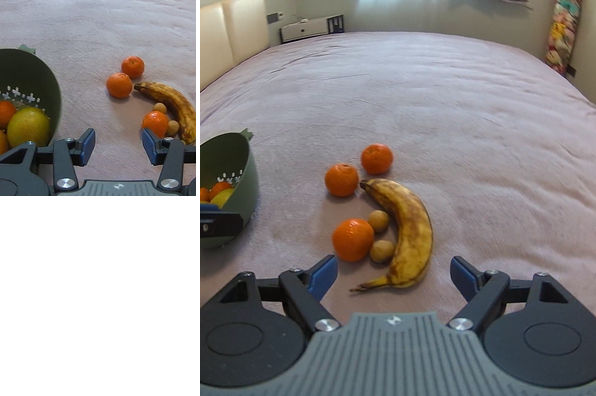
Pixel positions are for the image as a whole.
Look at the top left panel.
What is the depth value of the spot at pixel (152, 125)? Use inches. 10.1 inches or so.
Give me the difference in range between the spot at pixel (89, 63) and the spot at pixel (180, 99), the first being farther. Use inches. The spot at pixel (89, 63) is 2.9 inches farther back.
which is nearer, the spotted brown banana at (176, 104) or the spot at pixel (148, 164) The spot at pixel (148, 164), it seems.
